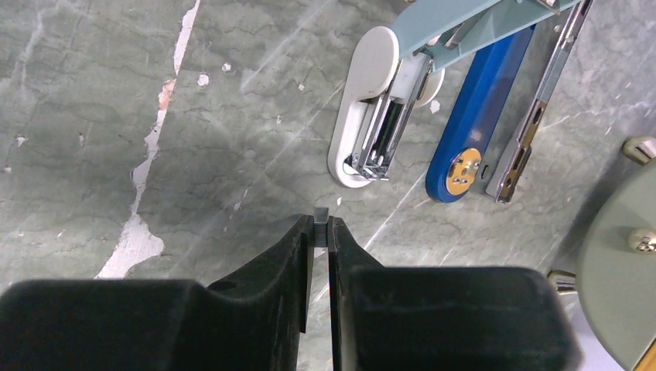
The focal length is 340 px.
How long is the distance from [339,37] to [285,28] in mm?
23

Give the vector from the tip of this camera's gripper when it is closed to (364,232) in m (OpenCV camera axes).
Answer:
(0.022, 0.008, 0.033)

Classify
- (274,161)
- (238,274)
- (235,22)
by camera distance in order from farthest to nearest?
1. (274,161)
2. (235,22)
3. (238,274)

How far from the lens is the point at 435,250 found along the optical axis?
0.741ft

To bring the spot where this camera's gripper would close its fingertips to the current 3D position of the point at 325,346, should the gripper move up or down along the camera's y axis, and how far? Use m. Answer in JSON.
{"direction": "down", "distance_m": 0.081}

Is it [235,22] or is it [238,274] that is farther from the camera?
[235,22]

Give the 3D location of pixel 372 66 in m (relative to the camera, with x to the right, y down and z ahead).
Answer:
(0.014, -0.044, 0.125)

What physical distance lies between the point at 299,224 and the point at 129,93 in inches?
2.92

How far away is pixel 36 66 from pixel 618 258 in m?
0.41

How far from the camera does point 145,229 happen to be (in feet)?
0.40

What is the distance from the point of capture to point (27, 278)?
107 millimetres

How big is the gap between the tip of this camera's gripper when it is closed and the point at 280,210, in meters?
0.02

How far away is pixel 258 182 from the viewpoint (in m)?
0.14

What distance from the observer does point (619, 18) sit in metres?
0.23

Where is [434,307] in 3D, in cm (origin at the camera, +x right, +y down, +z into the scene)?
(1.0, 1.2, 3.3)

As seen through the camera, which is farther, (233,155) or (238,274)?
(233,155)

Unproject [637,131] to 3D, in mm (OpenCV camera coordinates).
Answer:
(302, -52, 331)

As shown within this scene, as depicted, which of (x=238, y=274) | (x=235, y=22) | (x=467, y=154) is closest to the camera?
(x=238, y=274)

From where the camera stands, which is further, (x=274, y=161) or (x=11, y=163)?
(x=274, y=161)

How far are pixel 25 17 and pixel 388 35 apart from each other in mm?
103

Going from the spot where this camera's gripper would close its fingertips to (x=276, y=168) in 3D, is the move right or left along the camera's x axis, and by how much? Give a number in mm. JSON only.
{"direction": "left", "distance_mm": 18}

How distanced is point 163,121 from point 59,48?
3.1 cm

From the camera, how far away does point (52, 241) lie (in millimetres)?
107

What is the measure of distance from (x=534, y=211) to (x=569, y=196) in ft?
0.19

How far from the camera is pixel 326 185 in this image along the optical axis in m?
0.15

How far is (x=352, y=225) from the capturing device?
175 millimetres

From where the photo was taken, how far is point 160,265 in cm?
12.9
